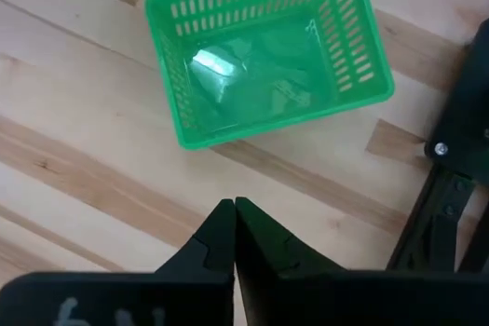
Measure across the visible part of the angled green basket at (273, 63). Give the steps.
True size ≈ 14.6 cm
Edges: (162, 75), (374, 21)
Apparent size = √((374 - 162)² + (75 - 21)²) = 219 px
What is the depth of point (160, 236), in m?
0.26
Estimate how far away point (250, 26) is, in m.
0.26
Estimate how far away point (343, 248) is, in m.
0.26
